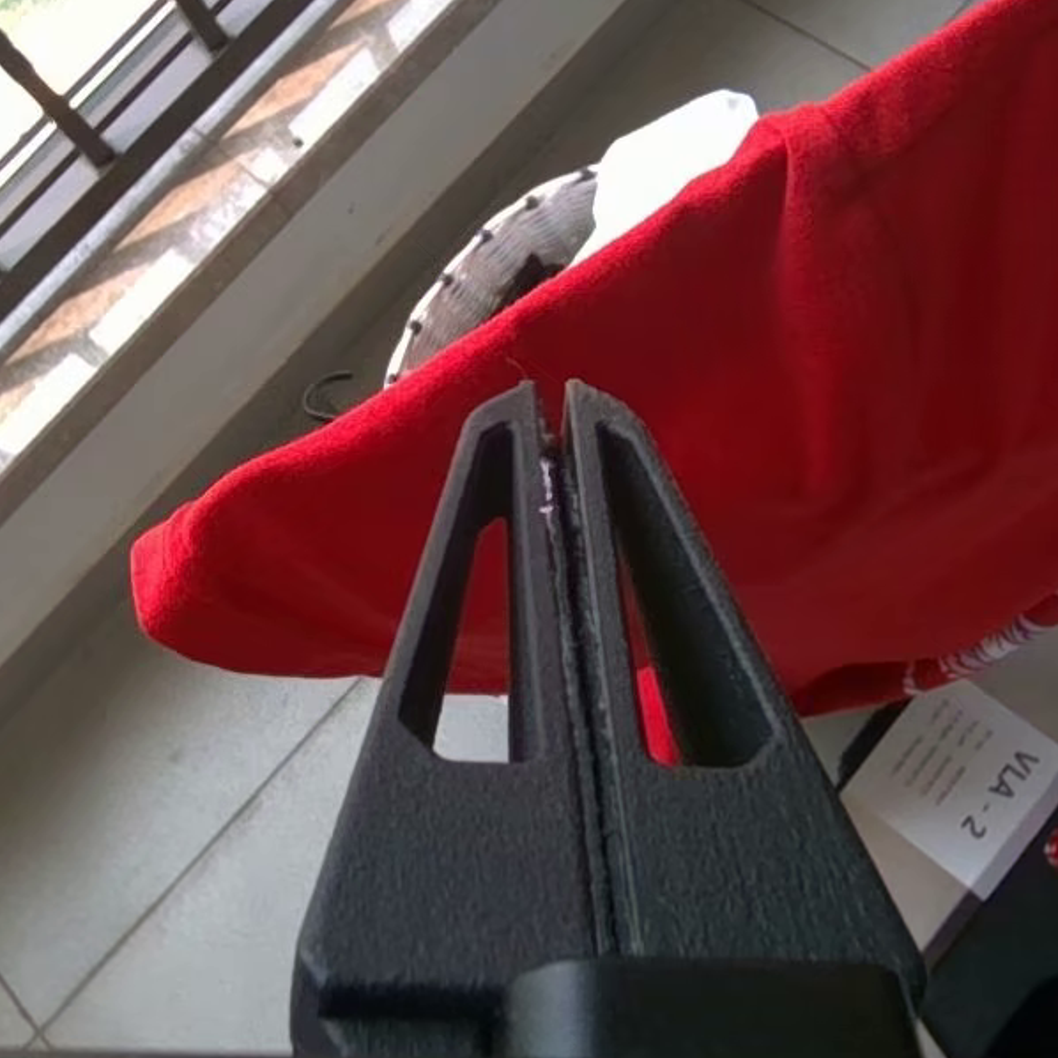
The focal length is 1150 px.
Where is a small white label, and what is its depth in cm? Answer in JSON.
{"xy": [961, 779], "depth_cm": 70.3}
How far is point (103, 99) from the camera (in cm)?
93.7
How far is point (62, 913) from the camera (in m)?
1.098
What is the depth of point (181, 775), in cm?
111.0
